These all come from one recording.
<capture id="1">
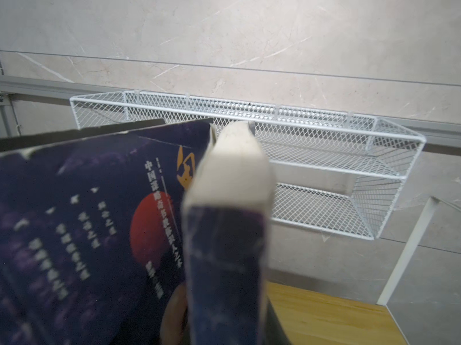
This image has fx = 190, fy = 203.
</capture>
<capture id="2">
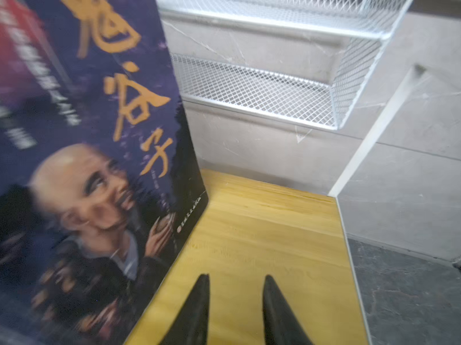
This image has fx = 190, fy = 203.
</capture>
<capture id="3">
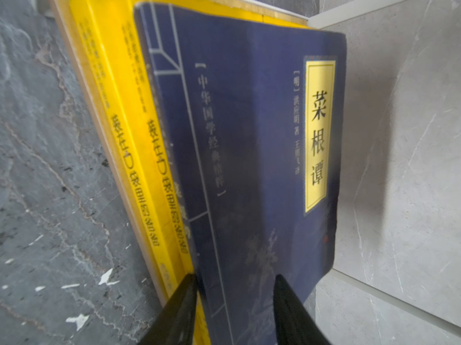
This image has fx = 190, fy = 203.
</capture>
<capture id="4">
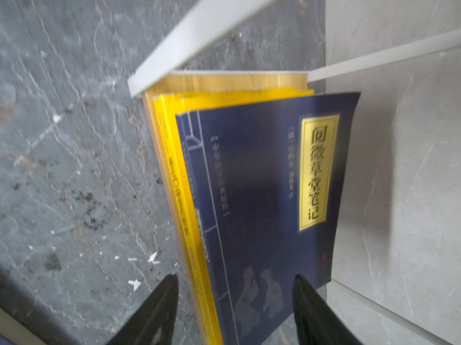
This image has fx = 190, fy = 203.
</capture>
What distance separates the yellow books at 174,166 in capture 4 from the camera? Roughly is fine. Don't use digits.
fourteen centimetres
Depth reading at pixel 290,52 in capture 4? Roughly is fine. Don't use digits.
twenty-seven centimetres
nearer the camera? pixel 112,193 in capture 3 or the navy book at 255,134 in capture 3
the navy book at 255,134 in capture 3
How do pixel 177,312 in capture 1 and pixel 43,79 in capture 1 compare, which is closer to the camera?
pixel 177,312 in capture 1
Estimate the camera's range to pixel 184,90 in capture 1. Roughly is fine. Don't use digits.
thirty-seven centimetres
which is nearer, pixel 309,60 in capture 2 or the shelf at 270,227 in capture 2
the shelf at 270,227 in capture 2
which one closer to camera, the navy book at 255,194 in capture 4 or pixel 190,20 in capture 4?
pixel 190,20 in capture 4
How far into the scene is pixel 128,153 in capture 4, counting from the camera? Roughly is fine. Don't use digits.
sixteen centimetres
